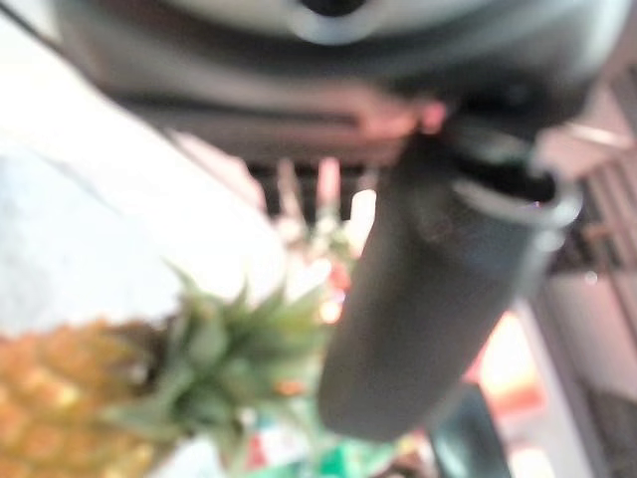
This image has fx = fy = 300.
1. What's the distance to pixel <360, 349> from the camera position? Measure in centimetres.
Around 7.3 cm.
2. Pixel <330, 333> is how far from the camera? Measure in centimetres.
Around 8.4 cm.
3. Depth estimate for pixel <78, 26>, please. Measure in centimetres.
Around 3.7 cm.
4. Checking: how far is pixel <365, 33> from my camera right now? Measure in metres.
Around 0.037 m.
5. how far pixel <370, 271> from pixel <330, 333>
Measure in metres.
Around 0.030 m.
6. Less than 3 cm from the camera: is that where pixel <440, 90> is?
No.
